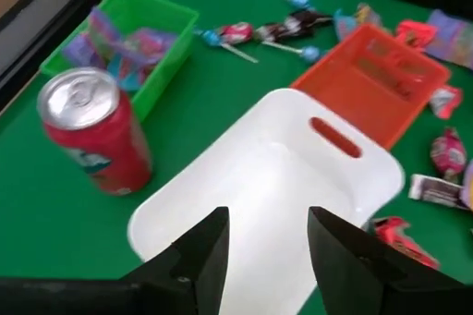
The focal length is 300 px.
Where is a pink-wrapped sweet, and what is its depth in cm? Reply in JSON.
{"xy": [448, 152], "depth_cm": 32.8}
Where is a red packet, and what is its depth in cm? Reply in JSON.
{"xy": [416, 32], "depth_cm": 40.4}
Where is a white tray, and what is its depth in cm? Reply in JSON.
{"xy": [272, 170], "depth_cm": 32.3}
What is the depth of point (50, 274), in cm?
27.3
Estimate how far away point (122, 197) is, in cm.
30.8
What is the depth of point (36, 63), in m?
0.373
